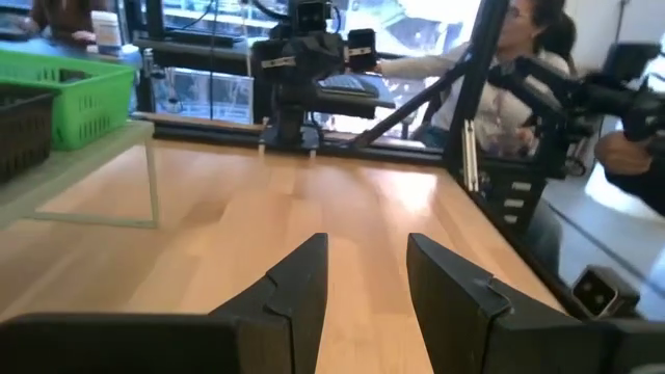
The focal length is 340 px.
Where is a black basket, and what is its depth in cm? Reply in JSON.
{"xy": [26, 103], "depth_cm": 21.7}
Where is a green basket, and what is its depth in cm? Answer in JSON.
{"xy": [94, 83], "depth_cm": 27.5}
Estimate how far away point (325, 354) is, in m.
0.293
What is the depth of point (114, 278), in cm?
33.7
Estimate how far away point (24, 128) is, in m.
0.222
